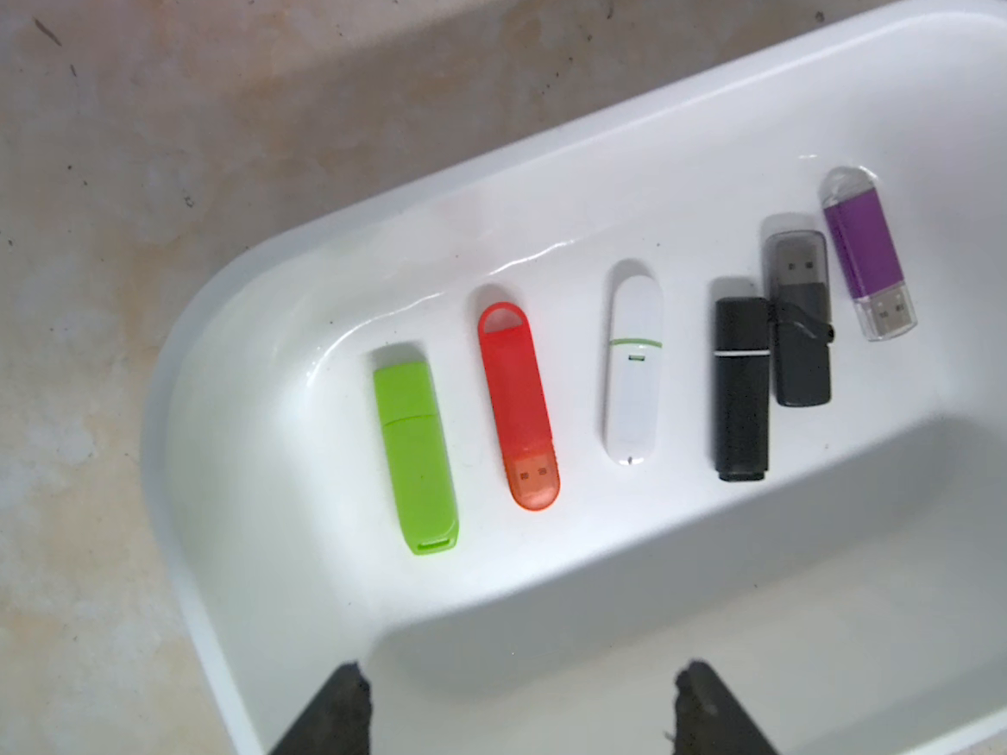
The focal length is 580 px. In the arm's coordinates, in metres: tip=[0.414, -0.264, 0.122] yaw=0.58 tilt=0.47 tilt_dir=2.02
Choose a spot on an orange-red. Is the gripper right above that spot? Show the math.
Orange-red: pixel (519, 403)
Spot straight below the gripper: (524, 518)
Offset right in the picture: about -0.001 m
Offset up in the picture: about 0.038 m
Picture right, in the arm's axes = (cos(yaw), sin(yaw)) = (cos(0.58), sin(0.58)) = (0.836, 0.548)
Picture up, in the arm's axes = (-sin(yaw), cos(yaw)) = (-0.548, 0.836)
Move = offset right * picture right + offset up * picture up = -0.001 * (0.836, 0.548) + 0.038 * (-0.548, 0.836) = (-0.022, 0.031) m
Target = tip + move = (0.414, -0.264) + (-0.022, 0.031) = (0.392, -0.233) m
Length of the move = sqrt((-0.022)^2 + 0.031^2) = 0.038 m
Lined up (within 0.02 m)? 0.038 >= 0.02, so no
